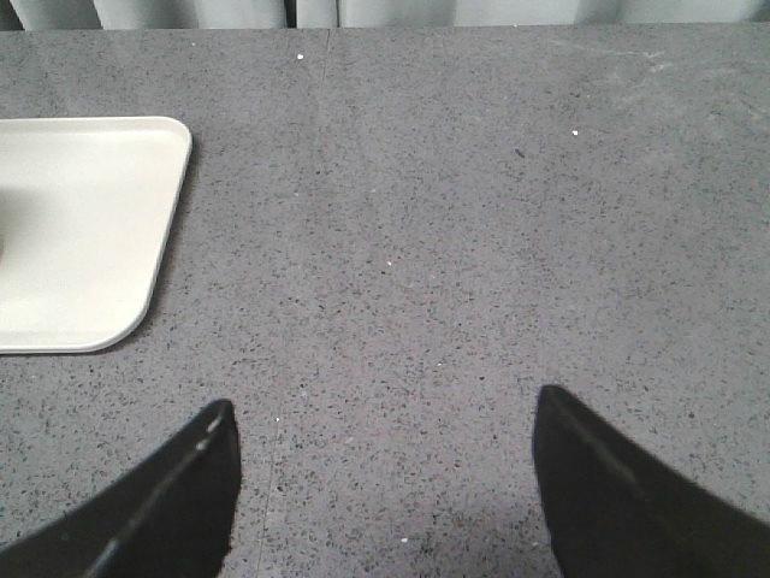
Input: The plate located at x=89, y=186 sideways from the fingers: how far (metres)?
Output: Maybe 0.232 m left.
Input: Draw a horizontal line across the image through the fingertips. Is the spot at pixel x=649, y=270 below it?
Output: No.
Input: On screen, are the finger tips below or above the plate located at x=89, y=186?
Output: In the shot, the finger tips are below the plate located at x=89, y=186.
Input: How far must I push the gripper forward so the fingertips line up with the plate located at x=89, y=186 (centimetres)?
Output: 35.8 cm more.
